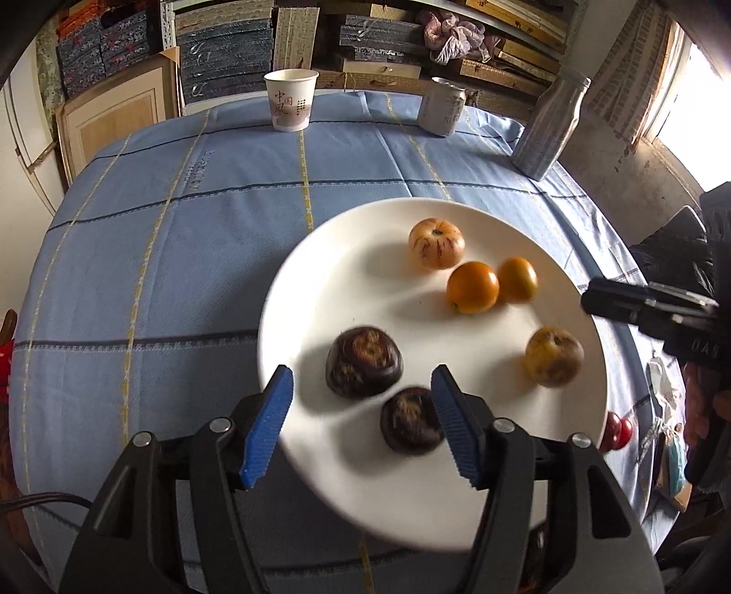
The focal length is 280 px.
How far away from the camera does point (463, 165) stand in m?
0.34

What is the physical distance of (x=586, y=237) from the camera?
31.3 centimetres

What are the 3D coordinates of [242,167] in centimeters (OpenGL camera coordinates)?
(-13.6, 15.4, -27.7)

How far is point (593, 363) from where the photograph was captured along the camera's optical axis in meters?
0.16

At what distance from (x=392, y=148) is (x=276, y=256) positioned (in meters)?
0.23

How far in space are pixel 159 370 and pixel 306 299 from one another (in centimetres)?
12.1

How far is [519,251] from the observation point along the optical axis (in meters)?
0.23

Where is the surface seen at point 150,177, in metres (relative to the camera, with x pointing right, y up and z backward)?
(-0.268, 0.159, -0.258)

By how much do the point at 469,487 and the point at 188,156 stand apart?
44.7 cm

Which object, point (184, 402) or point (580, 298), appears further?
point (580, 298)

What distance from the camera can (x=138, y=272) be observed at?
0.629ft

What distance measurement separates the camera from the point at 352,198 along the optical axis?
0.873 feet

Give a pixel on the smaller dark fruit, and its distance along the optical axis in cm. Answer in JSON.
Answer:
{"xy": [411, 425], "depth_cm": 13.2}

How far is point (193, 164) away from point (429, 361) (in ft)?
1.13

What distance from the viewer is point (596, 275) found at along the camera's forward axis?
0.27m

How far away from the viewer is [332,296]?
0.19 m

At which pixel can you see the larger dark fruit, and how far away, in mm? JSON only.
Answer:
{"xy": [364, 361], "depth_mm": 150}

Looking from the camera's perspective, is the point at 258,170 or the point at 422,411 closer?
the point at 422,411

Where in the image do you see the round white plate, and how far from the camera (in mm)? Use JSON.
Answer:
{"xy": [347, 265], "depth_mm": 207}

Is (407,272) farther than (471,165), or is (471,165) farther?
(471,165)
